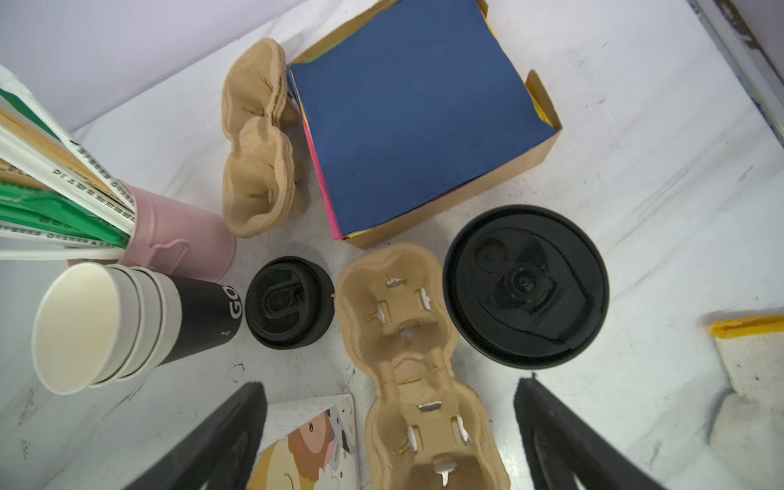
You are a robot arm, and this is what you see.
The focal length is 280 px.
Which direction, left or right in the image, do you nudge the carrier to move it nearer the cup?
Right
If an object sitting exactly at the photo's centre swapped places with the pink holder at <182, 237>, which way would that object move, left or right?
Left
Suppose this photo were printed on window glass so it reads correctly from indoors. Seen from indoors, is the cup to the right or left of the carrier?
Right
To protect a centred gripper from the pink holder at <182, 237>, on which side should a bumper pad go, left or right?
Left
